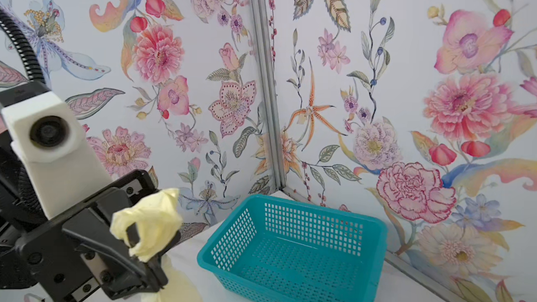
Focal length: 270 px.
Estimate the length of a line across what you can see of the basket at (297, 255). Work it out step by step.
Actual span ≈ 35.9 cm
Edges: (220, 226), (377, 285)
Span in pixels = √((377 − 220)² + (285 − 226)²) = 168 px
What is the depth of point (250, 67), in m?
0.821
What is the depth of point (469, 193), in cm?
48.2
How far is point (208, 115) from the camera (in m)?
0.806
